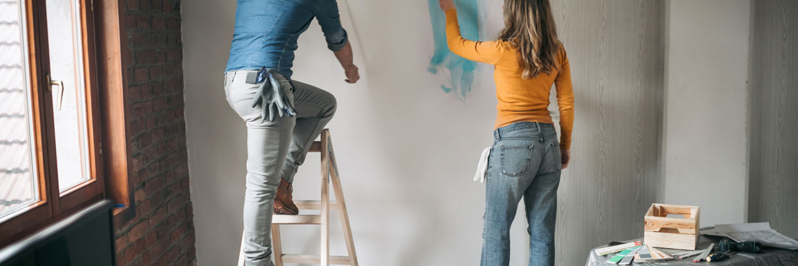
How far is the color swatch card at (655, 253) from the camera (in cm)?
184.2
